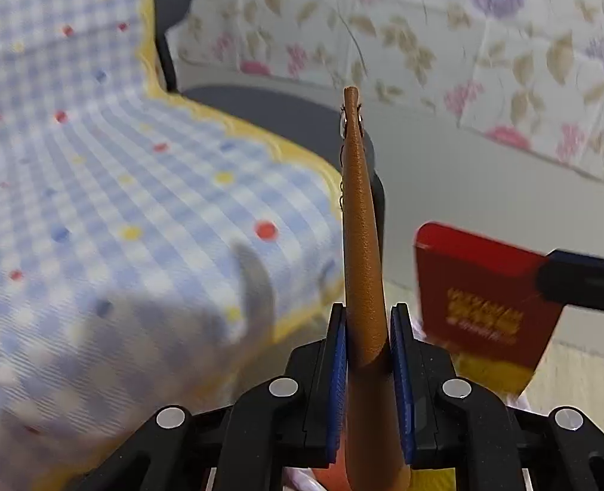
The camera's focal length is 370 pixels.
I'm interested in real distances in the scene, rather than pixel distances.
Q: Determine the distance from the spot at pixel (x=98, y=20) to the spot at pixel (x=142, y=357).
A: About 43.2 centimeters, straight-line.
Q: What's the depth to the spot at pixel (x=79, y=68)?
A: Looks like 38.2 centimeters.
Q: Depth reading at the spot at pixel (x=98, y=20)?
A: Around 36.4 centimeters.
Q: Does the spot at pixel (x=137, y=351) lie beyond 8.7 centimeters of the camera? (Y/N)
A: Y
Q: Camera-to-spot at pixel (x=595, y=55) range?
A: It's roughly 34.6 centimeters from the lens.
Q: Compute the depth of the spot at pixel (x=600, y=182) in camera coordinates.
A: Roughly 44.8 centimeters.
